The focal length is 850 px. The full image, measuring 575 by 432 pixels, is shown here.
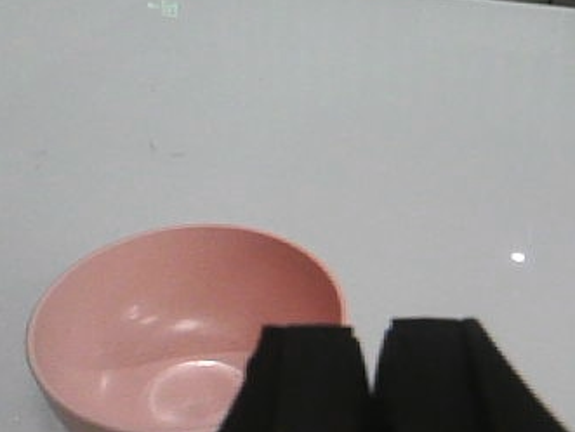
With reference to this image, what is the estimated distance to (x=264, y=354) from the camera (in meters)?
0.10

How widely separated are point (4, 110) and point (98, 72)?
0.293ft

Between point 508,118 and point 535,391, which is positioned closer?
point 535,391

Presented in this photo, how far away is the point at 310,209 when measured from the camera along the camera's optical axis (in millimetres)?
555

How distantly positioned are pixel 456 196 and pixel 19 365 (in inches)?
11.31

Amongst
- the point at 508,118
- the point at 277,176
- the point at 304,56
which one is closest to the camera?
the point at 277,176

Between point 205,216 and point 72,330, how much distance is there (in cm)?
16.6

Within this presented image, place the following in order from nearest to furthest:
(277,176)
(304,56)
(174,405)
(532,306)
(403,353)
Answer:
1. (403,353)
2. (174,405)
3. (532,306)
4. (277,176)
5. (304,56)

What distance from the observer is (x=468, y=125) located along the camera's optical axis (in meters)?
0.65

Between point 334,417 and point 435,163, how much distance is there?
52.4 centimetres

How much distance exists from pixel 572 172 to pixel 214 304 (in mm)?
297

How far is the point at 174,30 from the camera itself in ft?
2.60

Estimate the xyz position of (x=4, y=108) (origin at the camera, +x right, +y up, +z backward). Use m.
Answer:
(-0.212, 0.082, -0.661)

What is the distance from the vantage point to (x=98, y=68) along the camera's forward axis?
28.45 inches

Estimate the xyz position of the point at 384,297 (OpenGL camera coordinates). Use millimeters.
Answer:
(55, -46, -484)

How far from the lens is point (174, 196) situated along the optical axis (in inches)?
22.21

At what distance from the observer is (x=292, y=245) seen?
429mm

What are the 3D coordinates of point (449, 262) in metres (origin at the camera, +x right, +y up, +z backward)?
(0.097, -0.028, -0.509)

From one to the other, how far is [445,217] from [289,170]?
0.12 m

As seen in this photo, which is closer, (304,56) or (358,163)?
(358,163)

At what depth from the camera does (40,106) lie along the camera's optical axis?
665 millimetres

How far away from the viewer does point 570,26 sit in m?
0.82

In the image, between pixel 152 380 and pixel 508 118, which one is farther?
pixel 508 118
